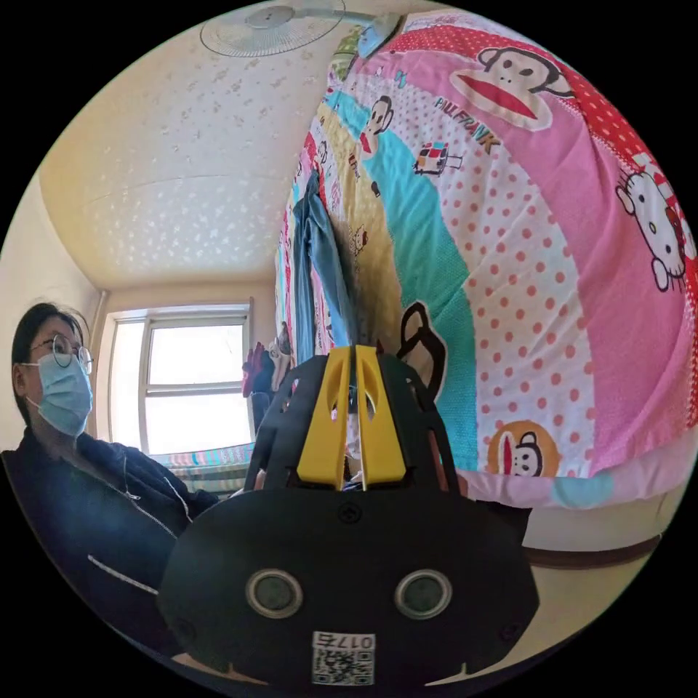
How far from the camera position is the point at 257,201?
44.00 inches

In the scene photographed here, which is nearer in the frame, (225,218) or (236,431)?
(225,218)

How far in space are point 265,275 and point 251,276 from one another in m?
0.152

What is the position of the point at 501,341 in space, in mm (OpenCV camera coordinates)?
(122, -11, 138)

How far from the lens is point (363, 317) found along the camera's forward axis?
348mm

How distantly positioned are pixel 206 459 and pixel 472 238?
2.092m

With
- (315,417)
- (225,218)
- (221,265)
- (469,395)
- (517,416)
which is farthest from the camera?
(221,265)

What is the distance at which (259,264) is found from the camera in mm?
1784

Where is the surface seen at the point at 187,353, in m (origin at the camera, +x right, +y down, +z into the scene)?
(-1.787, -0.014, 1.779)

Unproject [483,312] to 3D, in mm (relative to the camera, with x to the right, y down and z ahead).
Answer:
(116, -37, 152)

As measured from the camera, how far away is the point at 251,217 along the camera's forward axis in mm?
1238

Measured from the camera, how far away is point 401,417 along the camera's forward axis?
76 millimetres

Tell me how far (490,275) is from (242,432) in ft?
7.273

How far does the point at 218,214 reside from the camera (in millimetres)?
1112

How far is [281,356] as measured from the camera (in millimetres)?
1093

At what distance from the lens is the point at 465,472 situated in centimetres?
16.2

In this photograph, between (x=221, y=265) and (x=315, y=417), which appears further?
(x=221, y=265)

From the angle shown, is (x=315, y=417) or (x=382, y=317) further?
(x=382, y=317)

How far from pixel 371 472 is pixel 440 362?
171mm

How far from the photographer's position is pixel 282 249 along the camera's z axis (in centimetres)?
134.8

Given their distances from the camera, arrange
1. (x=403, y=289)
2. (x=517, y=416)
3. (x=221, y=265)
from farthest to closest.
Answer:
1. (x=221, y=265)
2. (x=403, y=289)
3. (x=517, y=416)

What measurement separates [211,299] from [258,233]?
92.1 centimetres

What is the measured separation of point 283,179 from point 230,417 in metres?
2.103
